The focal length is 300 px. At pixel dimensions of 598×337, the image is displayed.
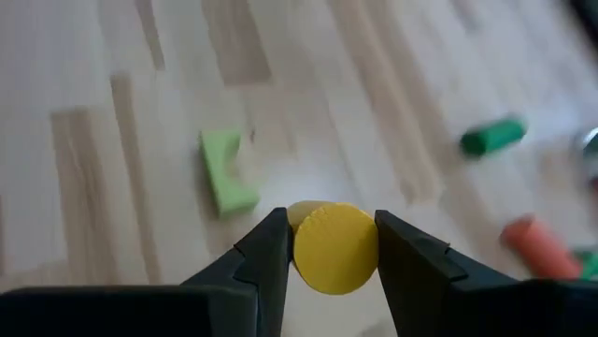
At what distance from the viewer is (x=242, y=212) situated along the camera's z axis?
234 mm

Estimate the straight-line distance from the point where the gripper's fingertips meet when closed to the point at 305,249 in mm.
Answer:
20

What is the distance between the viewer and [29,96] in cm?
22.0

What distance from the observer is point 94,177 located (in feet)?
0.71

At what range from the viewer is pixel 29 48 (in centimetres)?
23.0

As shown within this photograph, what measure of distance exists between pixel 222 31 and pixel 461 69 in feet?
0.90

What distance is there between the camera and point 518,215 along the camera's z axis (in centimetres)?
31.2

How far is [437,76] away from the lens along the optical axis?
1.126 ft

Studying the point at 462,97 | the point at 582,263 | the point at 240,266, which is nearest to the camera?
the point at 240,266

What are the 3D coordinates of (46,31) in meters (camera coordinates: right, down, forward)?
(-0.204, -0.110, 0.238)

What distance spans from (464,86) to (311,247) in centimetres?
33.8

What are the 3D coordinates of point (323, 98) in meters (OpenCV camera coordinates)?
(0.019, -0.068, 0.291)

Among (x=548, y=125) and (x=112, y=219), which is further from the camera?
(x=548, y=125)

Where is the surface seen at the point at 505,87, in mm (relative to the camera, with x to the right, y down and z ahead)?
(247, -101, 369)

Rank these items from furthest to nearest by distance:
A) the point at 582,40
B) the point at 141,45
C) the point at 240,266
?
the point at 582,40 > the point at 141,45 > the point at 240,266

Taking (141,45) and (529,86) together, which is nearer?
(141,45)

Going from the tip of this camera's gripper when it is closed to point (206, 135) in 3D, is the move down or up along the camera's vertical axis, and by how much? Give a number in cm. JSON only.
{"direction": "up", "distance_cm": 4.3}

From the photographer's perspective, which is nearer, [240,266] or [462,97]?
[240,266]

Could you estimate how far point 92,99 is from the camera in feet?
0.76

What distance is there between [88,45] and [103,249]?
0.541 feet

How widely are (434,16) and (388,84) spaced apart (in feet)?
0.45

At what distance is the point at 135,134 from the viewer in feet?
0.76

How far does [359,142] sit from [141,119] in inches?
7.37

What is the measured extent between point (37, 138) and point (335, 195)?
22.7 centimetres

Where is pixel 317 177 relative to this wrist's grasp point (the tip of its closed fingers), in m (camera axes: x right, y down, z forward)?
(0.001, -0.012, 0.155)

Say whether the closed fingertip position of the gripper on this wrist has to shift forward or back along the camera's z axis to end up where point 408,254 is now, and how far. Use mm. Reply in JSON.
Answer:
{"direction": "back", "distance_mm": 36}

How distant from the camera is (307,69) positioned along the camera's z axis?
0.30m
